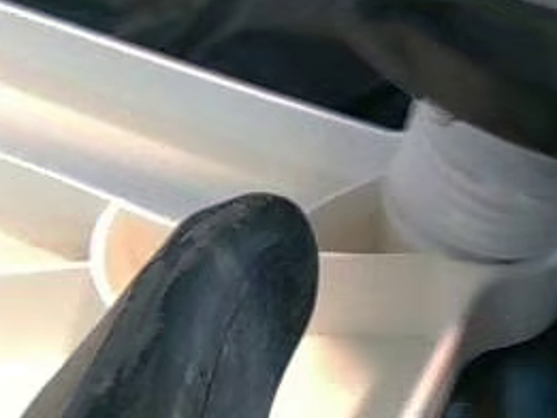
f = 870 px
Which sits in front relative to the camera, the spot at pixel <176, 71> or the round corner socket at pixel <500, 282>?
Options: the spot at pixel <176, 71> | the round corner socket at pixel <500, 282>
the round corner socket at pixel <500, 282>
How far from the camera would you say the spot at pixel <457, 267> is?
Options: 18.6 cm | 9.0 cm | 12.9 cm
18.6 cm
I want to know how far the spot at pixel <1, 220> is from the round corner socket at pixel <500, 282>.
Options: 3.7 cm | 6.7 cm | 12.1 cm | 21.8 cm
12.1 cm
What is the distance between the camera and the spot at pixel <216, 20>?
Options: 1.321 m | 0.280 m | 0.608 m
0.280 m
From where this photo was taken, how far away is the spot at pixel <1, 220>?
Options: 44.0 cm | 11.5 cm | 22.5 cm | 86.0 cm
22.5 cm
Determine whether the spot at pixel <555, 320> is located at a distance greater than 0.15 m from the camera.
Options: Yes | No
Yes
